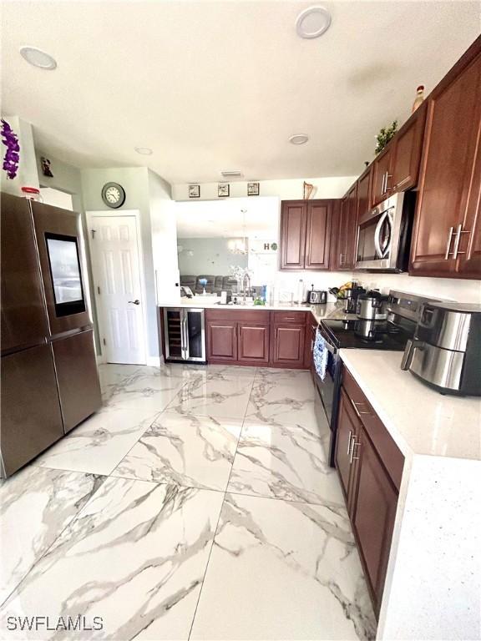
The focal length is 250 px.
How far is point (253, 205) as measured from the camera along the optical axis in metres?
4.52

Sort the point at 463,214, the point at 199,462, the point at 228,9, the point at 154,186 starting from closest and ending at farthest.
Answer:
the point at 463,214
the point at 228,9
the point at 199,462
the point at 154,186

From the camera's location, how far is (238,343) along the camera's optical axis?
3658mm

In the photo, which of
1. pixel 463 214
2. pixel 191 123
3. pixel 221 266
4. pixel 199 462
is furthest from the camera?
pixel 221 266

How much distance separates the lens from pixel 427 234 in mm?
1299

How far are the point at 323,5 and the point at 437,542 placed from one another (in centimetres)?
222

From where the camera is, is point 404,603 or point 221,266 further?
point 221,266

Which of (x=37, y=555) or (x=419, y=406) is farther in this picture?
(x=37, y=555)

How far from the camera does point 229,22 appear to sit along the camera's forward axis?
51.3 inches

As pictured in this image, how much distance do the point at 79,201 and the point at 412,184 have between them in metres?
3.78

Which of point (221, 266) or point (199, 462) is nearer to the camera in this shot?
point (199, 462)

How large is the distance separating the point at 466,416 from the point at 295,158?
301cm

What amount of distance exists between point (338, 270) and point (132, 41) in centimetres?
285

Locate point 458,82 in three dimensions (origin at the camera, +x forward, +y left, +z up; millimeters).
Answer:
(1076, -935, 1025)

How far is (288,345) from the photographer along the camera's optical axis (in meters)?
3.51

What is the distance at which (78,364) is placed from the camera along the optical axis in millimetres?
2203

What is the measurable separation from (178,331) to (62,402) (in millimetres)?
1878

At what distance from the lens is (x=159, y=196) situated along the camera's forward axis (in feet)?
11.7

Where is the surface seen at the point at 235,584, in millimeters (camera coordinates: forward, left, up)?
(1146, 25, -1210)

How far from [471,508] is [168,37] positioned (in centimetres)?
245

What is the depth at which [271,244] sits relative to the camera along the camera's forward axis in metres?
4.14

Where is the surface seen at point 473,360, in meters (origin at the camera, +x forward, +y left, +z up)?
(0.92, -0.85, -0.15)

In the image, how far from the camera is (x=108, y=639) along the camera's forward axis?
98 centimetres
